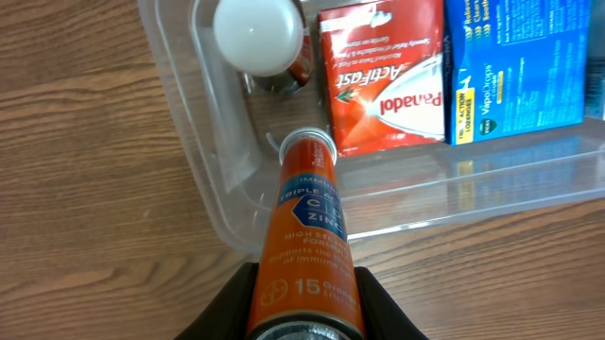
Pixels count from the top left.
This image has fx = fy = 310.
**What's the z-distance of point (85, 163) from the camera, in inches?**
Around 9.5 inches.

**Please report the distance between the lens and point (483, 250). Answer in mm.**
266 millimeters from the camera.

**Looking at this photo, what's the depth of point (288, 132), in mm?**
That's 230 millimeters.

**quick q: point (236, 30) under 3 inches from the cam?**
no

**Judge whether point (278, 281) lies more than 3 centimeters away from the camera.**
yes

